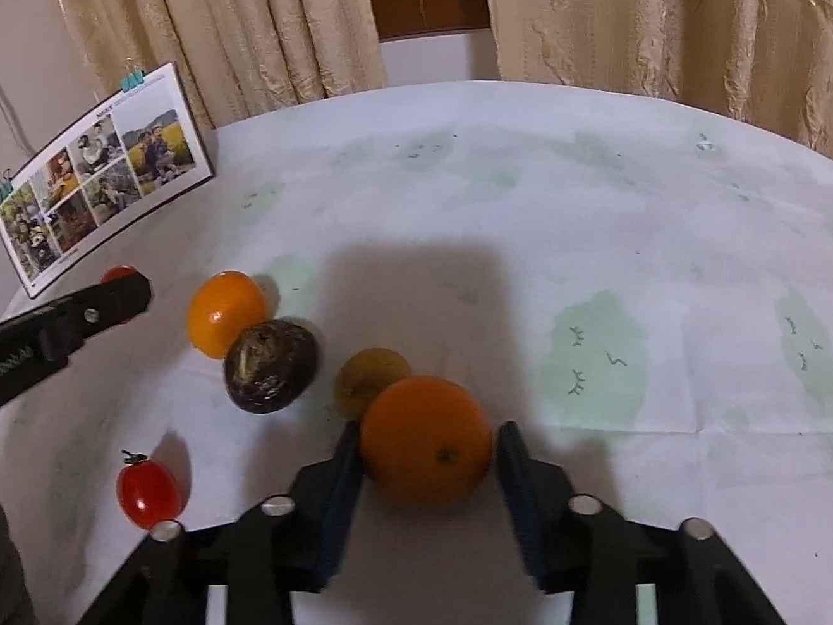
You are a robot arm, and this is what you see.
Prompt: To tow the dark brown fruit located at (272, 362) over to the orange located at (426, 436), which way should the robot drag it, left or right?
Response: Right.

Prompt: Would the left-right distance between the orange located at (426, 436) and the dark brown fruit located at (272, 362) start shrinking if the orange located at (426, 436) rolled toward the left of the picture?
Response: Yes.

